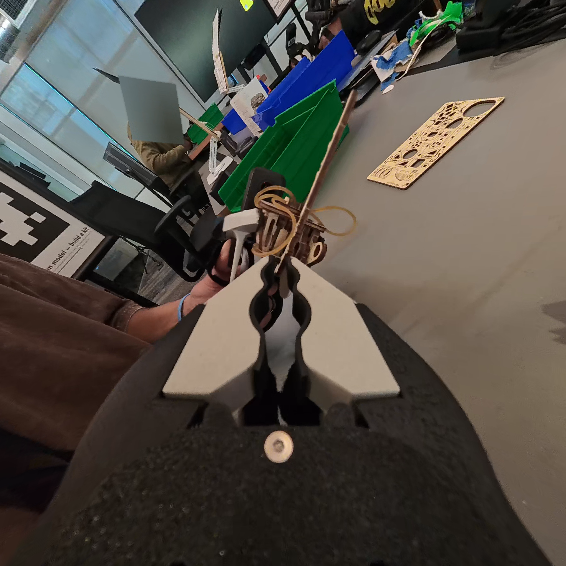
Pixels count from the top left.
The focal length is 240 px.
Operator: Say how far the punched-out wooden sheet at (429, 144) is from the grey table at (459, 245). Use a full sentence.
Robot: The punched-out wooden sheet at (429, 144) and the grey table at (459, 245) sit about 0.20 metres from each other.
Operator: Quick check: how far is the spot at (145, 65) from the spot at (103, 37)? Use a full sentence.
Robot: The actual distance between the spot at (145, 65) and the spot at (103, 37) is close to 0.55 metres.
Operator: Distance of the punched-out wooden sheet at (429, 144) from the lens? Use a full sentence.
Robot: Seen from the camera, the punched-out wooden sheet at (429, 144) lies at a depth of 0.35 metres.
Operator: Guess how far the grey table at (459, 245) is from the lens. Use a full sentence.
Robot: The grey table at (459, 245) is at a depth of 0.25 metres.
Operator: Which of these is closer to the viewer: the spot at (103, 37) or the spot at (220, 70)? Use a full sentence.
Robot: When the spot at (103, 37) and the spot at (220, 70) are compared by distance to the camera, the closer is the spot at (220, 70).
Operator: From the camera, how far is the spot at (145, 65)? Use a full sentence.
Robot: From the look of it, the spot at (145, 65) is 3.77 metres from the camera.
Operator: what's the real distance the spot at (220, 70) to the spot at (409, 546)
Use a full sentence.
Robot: The real-world distance between the spot at (220, 70) and the spot at (409, 546) is approximately 2.52 metres.
